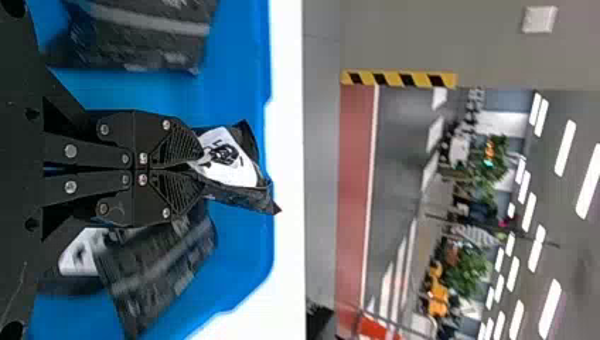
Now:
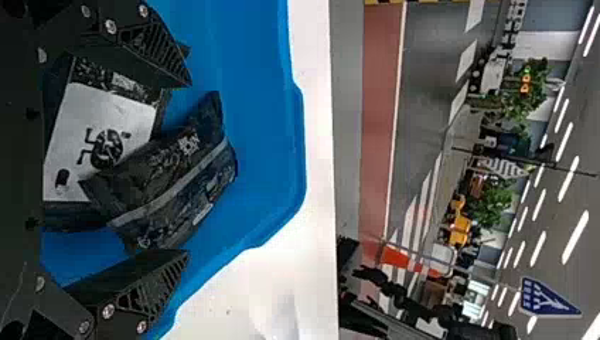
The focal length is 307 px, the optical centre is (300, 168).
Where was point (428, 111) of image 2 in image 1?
[401, 179]
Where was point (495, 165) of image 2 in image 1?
[469, 232]
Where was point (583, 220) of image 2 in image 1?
[555, 288]
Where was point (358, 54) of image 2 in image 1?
[335, 127]
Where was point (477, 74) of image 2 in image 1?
[446, 146]
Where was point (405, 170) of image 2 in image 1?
[381, 236]
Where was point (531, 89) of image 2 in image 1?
[494, 161]
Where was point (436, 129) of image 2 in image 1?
[410, 197]
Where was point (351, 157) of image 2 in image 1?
[327, 223]
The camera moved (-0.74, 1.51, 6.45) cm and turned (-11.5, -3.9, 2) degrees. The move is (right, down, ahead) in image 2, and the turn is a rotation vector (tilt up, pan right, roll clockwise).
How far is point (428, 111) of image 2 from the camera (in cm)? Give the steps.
Same point in image 1: (401, 179)
Lens distortion: small
Corrected for the turn = (401, 179) rotated by (11.5, 3.9, -2) degrees = (426, 112)
Disparity in x = 426 - 428 = -2 px, too small to triangulate
Depth by eye ≈ 457.5 cm
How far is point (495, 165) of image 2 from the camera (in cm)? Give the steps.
Same point in image 1: (469, 232)
Lens distortion: small
Corrected for the turn = (469, 232) rotated by (11.5, 3.9, -2) degrees = (495, 164)
Disparity in y = 164 - 165 = -1 px, too small to triangulate
Depth by eye ≈ 1047.8 cm
